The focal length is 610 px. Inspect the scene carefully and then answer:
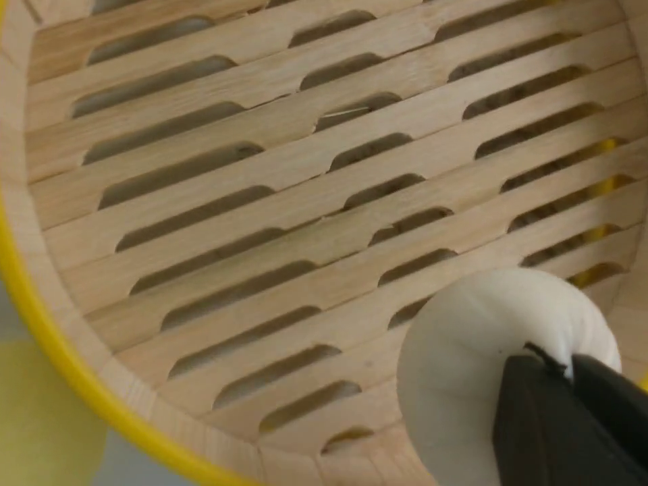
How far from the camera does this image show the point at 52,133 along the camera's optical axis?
0.177 m

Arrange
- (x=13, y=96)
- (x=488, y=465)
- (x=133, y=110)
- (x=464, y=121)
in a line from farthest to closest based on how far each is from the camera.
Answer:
(x=464, y=121)
(x=133, y=110)
(x=13, y=96)
(x=488, y=465)

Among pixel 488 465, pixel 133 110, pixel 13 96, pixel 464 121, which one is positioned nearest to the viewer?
pixel 488 465

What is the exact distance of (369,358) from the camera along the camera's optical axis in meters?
0.195

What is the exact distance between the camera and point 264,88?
194 mm

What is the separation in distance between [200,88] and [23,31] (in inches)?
2.00

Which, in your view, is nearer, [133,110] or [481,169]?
[133,110]

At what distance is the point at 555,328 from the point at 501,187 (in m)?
0.107

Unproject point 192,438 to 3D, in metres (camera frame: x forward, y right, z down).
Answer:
(0.163, -0.035, 0.053)

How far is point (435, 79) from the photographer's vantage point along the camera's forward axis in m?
0.206

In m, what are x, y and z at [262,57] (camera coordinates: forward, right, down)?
(0.194, -0.020, -0.059)

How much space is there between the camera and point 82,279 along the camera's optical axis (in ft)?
0.584

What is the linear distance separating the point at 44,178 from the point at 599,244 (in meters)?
0.181

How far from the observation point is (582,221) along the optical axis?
0.212 m

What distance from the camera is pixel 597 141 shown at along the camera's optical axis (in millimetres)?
214

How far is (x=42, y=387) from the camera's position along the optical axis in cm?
18.0

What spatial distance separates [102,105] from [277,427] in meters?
0.113

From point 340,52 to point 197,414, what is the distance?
0.123 metres

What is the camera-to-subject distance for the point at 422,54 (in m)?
0.206

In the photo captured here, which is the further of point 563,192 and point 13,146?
point 563,192

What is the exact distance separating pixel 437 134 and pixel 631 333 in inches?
3.48

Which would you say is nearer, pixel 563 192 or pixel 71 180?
pixel 71 180

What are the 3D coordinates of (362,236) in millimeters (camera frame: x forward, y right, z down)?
(198, 13, -2)
